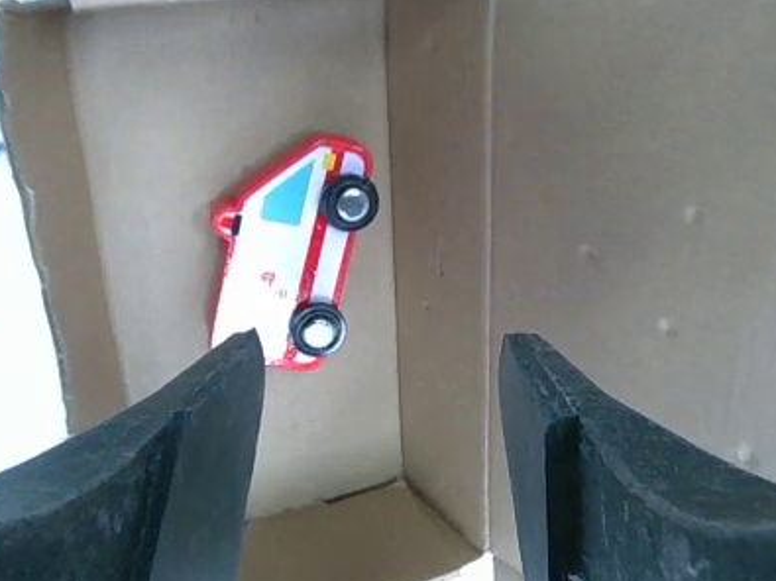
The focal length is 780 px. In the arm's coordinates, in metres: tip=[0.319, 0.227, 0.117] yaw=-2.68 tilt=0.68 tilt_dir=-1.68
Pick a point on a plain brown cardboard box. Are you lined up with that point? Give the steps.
Plain brown cardboard box: at (737, 169)
Spot straight below the gripper: (274, 236)
Gap right in the image ≈ 0.071 m
Gap up in the image ≈ 0.031 m
Image right, in the arm's axes = (cos(yaw), sin(yaw)) = (cos(-2.68), sin(-2.68)) = (-0.895, -0.445)
Image up, in the arm's axes = (-sin(yaw), cos(yaw)) = (0.445, -0.895)
Move = gap right × image right + gap up × image up = 0.071 × (-0.895, -0.445) + 0.031 × (0.445, -0.895) = (-0.050, -0.059) m
Target = tip + move = (0.319, 0.227) + (-0.050, -0.059) = (0.269, 0.168) m
Distance to move = √((-0.050)² + (-0.059)²) = 0.077 m
Lined up (within 0.02 m)? 0.077 ≥ 0.02, so no
